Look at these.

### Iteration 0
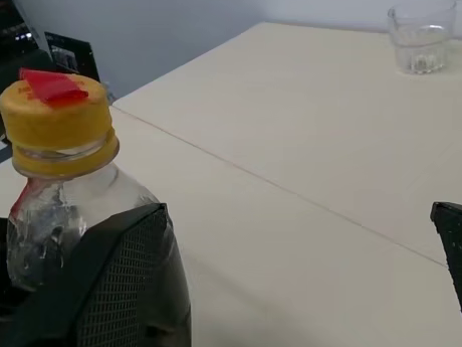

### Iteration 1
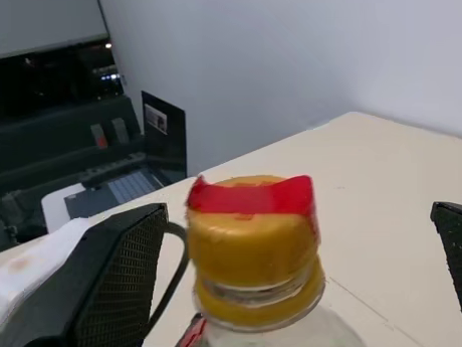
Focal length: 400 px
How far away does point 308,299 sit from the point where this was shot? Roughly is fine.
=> ~4 inches
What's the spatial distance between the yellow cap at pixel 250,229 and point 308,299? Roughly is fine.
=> ~1 inch
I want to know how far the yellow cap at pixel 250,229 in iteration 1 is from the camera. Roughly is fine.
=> ~3 inches
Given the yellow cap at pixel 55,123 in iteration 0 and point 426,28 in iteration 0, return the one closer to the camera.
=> the yellow cap at pixel 55,123 in iteration 0
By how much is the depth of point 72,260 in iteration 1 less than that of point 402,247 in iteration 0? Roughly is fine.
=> 10 inches
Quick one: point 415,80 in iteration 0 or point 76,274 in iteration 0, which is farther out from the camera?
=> point 415,80 in iteration 0
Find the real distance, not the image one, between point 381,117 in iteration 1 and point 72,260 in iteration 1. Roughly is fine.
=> ~33 inches
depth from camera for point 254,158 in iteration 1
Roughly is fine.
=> ~31 inches
